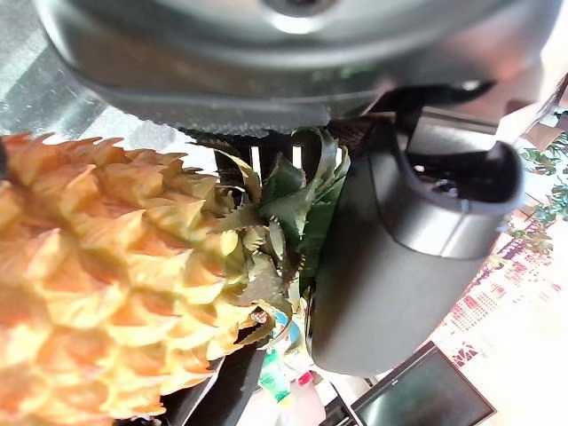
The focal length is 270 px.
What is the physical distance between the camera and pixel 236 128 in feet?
0.203

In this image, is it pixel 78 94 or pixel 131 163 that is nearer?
pixel 131 163

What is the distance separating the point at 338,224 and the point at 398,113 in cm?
2.7

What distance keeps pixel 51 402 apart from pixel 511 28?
0.424ft

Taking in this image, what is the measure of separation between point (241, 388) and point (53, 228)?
8.8cm

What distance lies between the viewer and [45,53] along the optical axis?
7.84 inches

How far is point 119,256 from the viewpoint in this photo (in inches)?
2.99

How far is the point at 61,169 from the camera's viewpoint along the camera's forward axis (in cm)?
8.2

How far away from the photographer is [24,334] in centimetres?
6.5

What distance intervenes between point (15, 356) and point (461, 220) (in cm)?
10.5

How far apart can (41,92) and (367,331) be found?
295 mm

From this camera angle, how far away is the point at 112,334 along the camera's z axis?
76mm

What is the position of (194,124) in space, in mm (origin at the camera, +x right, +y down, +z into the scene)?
(-23, -23, 60)

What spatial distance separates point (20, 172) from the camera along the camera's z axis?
7.9 cm

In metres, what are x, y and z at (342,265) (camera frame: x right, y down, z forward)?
(0.011, 0.010, 0.064)

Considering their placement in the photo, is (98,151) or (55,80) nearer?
(98,151)

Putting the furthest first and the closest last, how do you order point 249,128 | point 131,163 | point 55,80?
point 55,80
point 131,163
point 249,128

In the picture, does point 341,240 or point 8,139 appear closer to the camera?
point 341,240

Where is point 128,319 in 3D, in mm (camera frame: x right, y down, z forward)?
(-47, 27, 76)

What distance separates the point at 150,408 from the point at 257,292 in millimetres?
51

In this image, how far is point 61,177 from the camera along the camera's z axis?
0.079 meters

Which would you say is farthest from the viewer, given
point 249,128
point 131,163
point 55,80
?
point 55,80

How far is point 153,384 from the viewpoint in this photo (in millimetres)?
82
